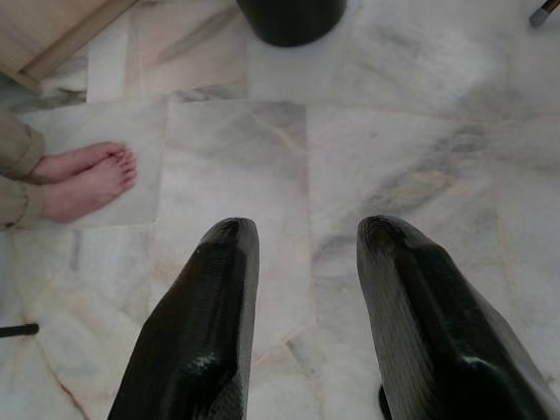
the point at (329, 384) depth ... 69cm
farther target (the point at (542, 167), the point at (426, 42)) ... the point at (426, 42)
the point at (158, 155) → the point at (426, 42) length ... 62cm
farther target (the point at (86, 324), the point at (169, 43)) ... the point at (169, 43)
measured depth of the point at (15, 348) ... 87cm
